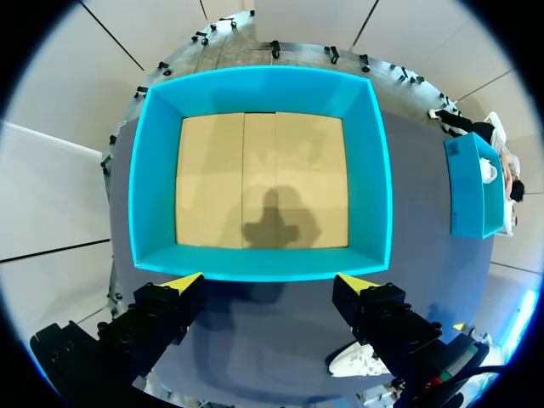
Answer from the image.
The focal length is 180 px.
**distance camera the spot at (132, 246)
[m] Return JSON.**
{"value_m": 0.204}

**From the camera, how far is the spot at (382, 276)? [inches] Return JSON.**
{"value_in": 13.6}

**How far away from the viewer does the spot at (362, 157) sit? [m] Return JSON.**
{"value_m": 0.274}

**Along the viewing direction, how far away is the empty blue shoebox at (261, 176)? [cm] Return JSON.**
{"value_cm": 34.1}

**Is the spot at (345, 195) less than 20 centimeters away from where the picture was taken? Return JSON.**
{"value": false}

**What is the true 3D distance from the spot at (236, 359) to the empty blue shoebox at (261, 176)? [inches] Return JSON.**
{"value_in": 18.3}

